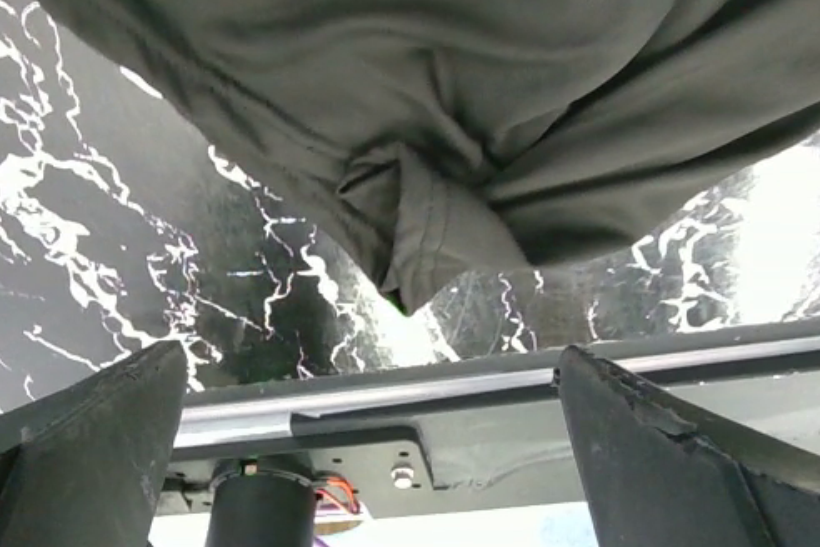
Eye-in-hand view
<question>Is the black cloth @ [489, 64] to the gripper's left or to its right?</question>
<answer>Right.</answer>
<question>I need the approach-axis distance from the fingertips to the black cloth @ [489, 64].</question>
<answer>Roughly 10.2cm.</answer>
